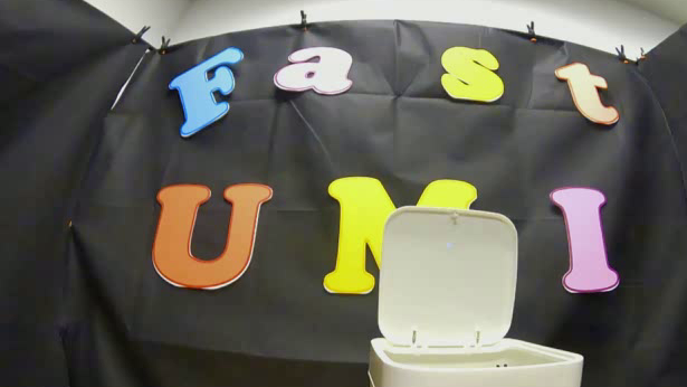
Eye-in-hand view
Operator: camera to the point at (625, 362) longer than camera to the point at (487, 107)?
A. No B. Yes
Robot: A.
Operator: If you stretched a string from the point at (448, 349) straight to the point at (251, 291), how long would it be?
A. 0.48 m B. 0.30 m
Robot: A.
Operator: Going by depth from the camera, is the point at (589, 138) the nearer one relative to the point at (448, 349)?
A. Yes B. No
Robot: B.
Operator: The point at (315, 177): more than 2 m from the lens or not?
A. Yes B. No
Robot: B.
Operator: Is the gap between the camera and the point at (251, 291) smaller than 0.94 m?
A. No B. Yes
Robot: B.
Operator: Is the camera more than 1.6 m away from the point at (618, 228)?
A. No B. Yes
Robot: A.
